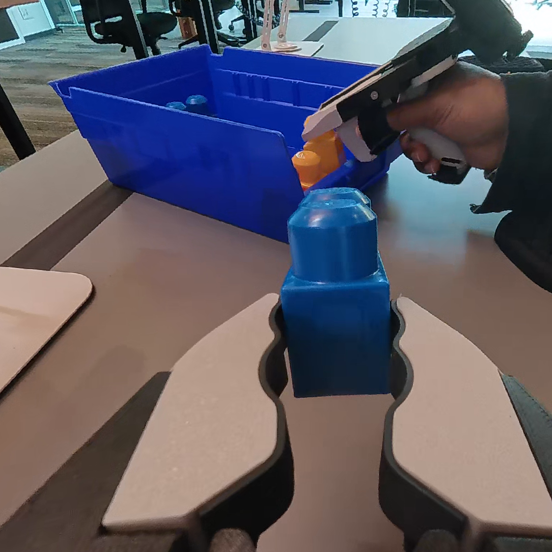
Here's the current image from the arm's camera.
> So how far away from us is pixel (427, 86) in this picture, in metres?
0.33 metres
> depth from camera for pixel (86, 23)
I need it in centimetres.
327 centimetres
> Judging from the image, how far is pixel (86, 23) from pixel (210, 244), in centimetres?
354 centimetres
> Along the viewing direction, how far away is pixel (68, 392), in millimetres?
263 millimetres
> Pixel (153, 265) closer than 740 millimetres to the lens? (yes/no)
yes
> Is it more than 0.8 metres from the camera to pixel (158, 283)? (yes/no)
no
